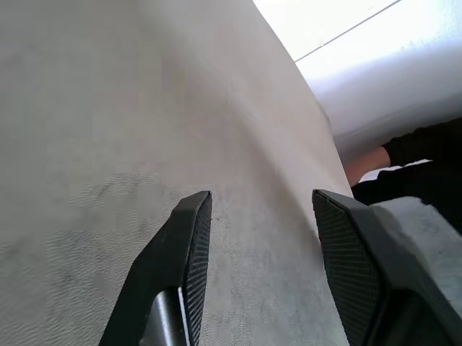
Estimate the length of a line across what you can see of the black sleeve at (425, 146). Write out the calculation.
True span ≈ 9.4 cm
Edges: (421, 127), (429, 159)
Apparent span = √((429 - 421)² + (159 - 127)²) = 33 px
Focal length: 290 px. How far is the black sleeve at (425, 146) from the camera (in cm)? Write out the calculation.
Depth = focal length · true span / apparent span = 290 · 9.4 / 33 = 82.6 cm
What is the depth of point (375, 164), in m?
0.862
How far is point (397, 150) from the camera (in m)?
0.828
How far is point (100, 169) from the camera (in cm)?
10.8
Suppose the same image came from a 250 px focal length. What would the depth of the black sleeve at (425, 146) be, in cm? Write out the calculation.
Depth = focal length · true span / apparent span = 250 · 9.4 / 33 = 71.2 cm
